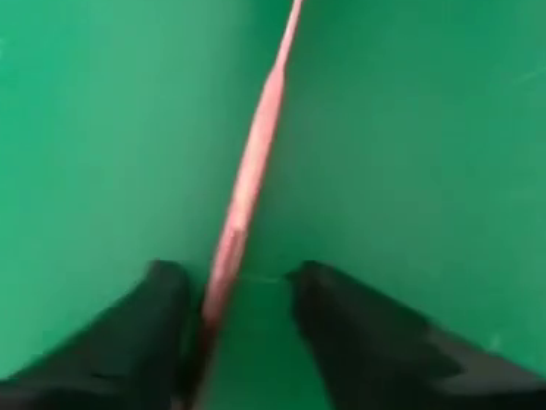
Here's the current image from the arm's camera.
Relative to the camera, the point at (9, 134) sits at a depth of 87 millimeters.
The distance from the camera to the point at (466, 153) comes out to 87 millimeters.
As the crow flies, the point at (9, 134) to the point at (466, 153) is 85 millimeters.
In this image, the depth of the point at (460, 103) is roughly 88 millimeters.
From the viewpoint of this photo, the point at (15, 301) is 85 millimeters away.
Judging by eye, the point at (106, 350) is 61 millimeters from the camera.
